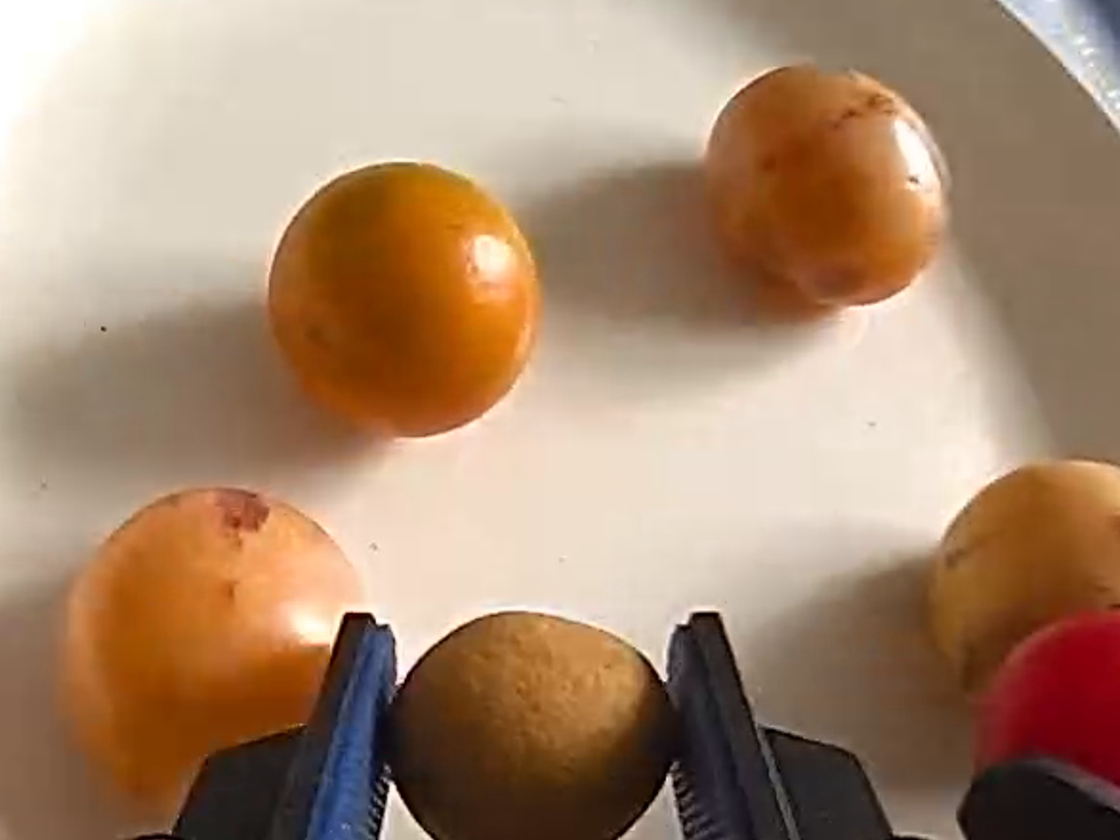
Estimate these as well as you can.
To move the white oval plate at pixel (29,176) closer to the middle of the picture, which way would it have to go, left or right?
right
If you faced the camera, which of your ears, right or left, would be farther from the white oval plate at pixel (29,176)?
left
